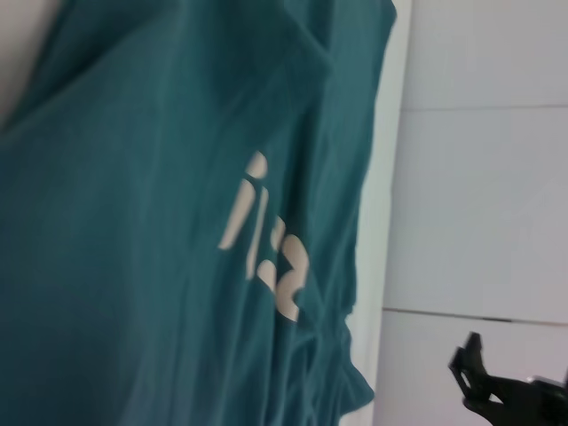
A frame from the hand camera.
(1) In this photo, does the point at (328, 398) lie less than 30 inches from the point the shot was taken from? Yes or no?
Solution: yes
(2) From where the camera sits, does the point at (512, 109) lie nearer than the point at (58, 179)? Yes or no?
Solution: no
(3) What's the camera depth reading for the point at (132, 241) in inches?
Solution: In this image, the depth of the point at (132, 241) is roughly 6.0 inches.
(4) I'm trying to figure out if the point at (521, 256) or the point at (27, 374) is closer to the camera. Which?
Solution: In the comparison between the point at (521, 256) and the point at (27, 374), the closer to the camera is the point at (27, 374).
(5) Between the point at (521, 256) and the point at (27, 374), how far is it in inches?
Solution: distance from the point at (27, 374) to the point at (521, 256) is roughly 34.2 inches
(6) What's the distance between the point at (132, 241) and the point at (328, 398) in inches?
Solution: The distance separating the point at (132, 241) and the point at (328, 398) is roughly 13.0 inches.
